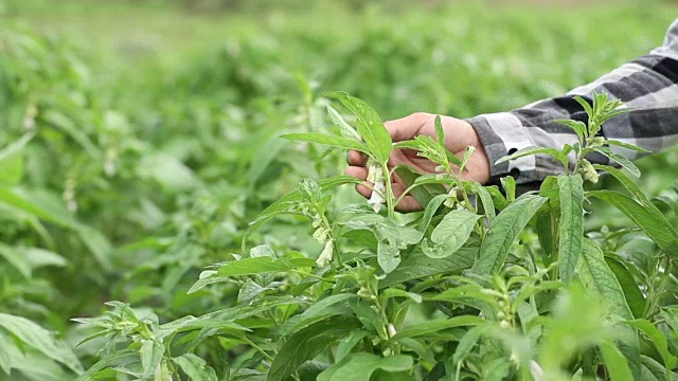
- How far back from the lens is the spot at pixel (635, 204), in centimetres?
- About 173.1 cm
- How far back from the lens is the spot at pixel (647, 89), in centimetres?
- About 209.8 cm
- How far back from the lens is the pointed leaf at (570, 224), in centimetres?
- About 161.9 cm
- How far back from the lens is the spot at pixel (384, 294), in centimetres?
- About 159.7 cm
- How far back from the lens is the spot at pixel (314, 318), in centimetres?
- About 163.4 cm
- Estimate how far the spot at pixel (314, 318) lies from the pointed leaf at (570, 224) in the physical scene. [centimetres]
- About 31.3 cm
